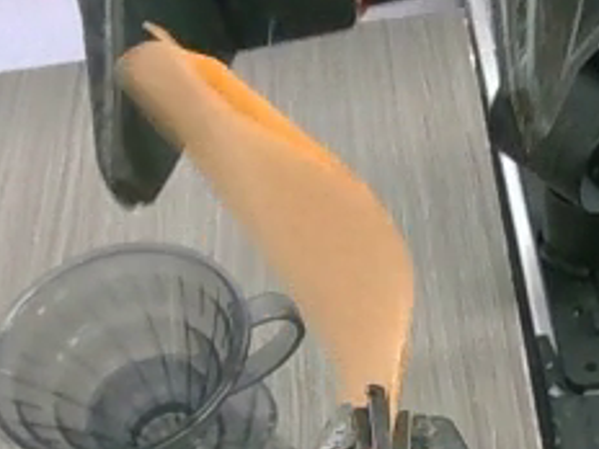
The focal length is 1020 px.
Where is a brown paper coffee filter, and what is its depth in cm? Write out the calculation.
Pixel: (336, 249)
Opposite edges: (251, 233), (345, 168)
Apparent size = √((345 - 251)² + (233 - 168)²) = 114 px
Real size ≈ 1.9 cm
Depth = focal length × real size / apparent size = 1020 × 1.9 / 114 = 17.0 cm
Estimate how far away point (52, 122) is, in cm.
74.1
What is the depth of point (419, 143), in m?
0.687
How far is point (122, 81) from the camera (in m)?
0.212
